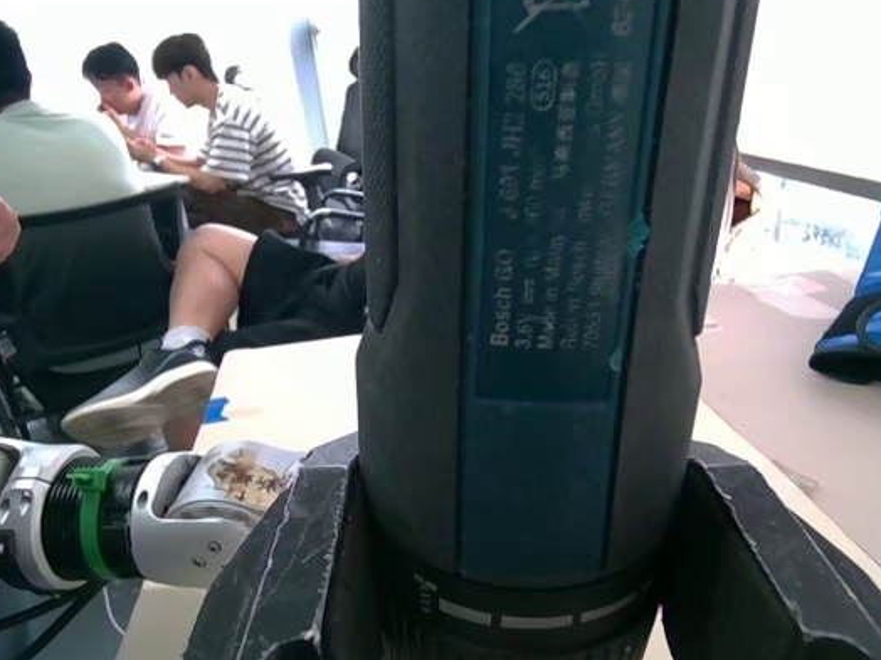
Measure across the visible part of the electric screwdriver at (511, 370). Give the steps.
Actual size ≈ 3.4 cm
Endpoints: (358, 370), (698, 372)
Size in pixels = √((698 − 358)² + (372 − 370)²) = 340 px
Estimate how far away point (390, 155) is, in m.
0.06
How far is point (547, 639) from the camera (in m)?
0.07
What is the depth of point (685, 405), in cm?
6.7
